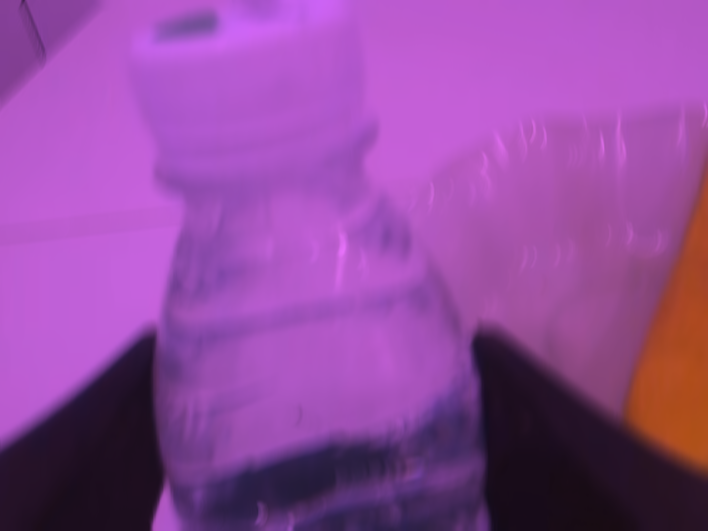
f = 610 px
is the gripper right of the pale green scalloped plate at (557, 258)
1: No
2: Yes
1
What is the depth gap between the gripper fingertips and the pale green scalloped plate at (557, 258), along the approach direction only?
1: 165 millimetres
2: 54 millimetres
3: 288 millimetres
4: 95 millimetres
1
